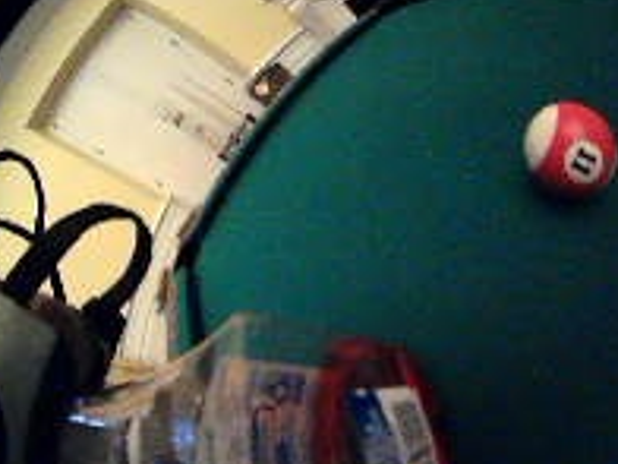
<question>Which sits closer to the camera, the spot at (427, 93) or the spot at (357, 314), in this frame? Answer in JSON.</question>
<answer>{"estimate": "spot at (357, 314)"}</answer>
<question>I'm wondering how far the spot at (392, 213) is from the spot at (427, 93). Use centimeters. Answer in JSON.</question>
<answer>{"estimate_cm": 18.7}</answer>
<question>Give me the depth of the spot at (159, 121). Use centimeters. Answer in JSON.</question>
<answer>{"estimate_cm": 246.5}</answer>
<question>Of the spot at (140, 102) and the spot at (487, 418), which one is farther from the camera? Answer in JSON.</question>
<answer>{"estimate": "spot at (140, 102)"}</answer>
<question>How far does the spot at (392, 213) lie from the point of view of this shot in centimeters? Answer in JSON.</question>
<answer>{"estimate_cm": 21.7}</answer>
